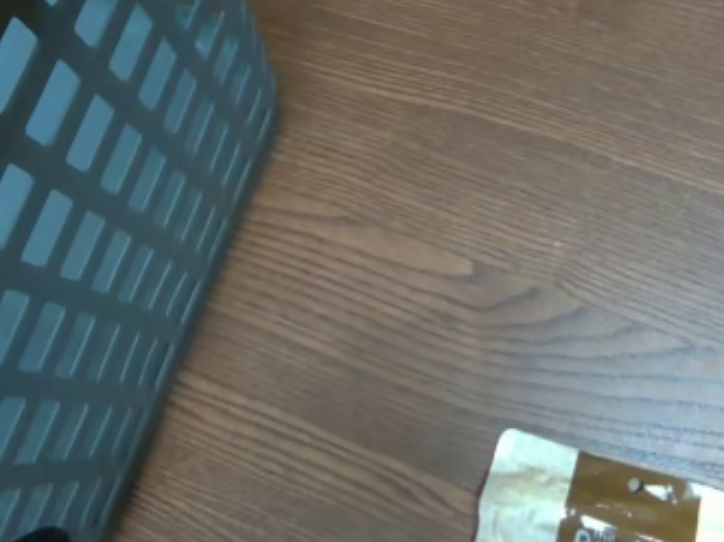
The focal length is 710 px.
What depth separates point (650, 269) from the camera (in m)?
0.394

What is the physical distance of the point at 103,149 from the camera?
27.2 centimetres

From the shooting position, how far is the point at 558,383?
0.388 m

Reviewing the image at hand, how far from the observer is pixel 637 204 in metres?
0.405

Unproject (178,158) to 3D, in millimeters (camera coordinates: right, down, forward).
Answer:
(-81, -50, 334)

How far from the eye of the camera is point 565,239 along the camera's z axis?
0.408m

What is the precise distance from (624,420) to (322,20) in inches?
12.32

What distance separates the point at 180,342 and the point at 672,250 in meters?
0.284

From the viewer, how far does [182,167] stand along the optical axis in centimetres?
34.1

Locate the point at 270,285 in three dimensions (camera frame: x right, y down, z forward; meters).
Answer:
(-0.053, 0.009, 0.436)

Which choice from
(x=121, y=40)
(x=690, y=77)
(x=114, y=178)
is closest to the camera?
(x=121, y=40)

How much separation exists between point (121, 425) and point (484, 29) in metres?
0.315

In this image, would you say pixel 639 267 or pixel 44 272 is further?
pixel 639 267

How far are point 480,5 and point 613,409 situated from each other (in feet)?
0.872

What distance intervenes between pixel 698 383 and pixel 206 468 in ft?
0.932

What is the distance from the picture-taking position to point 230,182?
40.3 centimetres

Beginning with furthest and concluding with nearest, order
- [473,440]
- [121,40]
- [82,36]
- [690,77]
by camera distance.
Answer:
[690,77]
[473,440]
[121,40]
[82,36]

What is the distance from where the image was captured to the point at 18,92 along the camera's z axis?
0.214 m

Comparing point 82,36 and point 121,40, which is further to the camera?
point 121,40

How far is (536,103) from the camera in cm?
43.2

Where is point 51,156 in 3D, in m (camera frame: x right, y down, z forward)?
(-0.098, -0.036, 0.242)

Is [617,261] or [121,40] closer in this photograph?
[121,40]

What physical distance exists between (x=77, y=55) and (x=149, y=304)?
143mm
